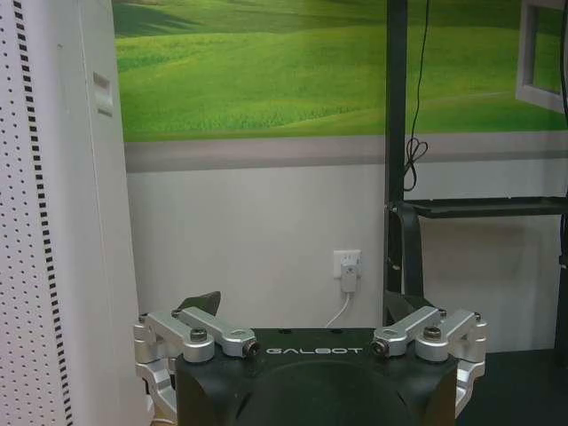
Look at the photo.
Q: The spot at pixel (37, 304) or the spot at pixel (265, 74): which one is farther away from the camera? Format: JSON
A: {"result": "spot at pixel (265, 74)"}
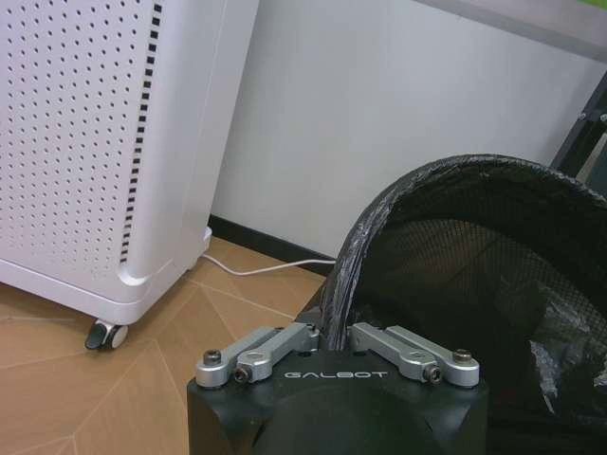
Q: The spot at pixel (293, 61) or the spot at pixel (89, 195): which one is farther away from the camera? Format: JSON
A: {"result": "spot at pixel (293, 61)"}
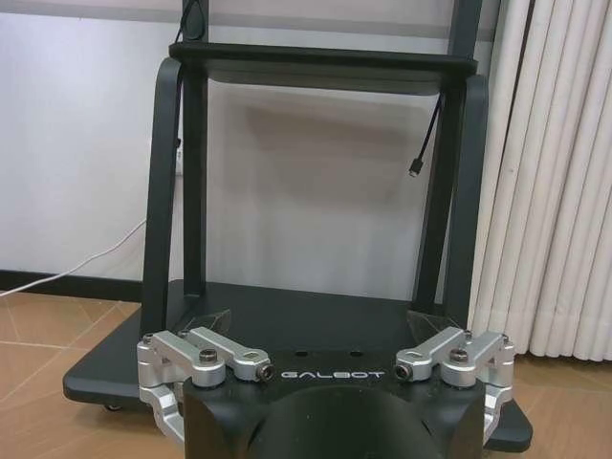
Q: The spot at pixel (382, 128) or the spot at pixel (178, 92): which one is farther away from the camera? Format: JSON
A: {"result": "spot at pixel (382, 128)"}
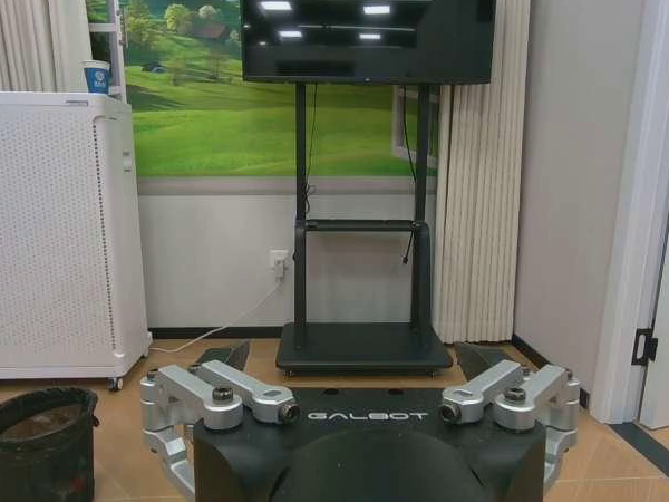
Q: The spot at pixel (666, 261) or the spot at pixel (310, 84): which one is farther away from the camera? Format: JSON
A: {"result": "spot at pixel (310, 84)"}
